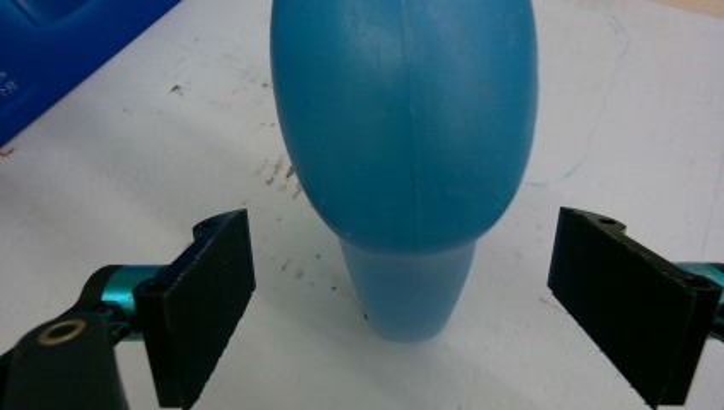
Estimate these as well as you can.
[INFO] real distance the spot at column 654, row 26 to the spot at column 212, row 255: 14.1 inches
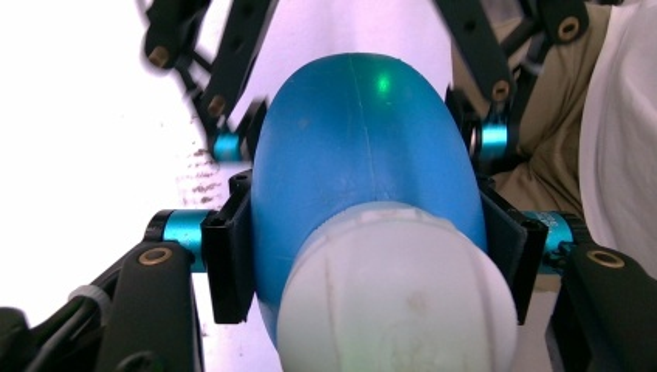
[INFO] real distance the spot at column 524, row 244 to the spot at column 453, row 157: 1.0 inches
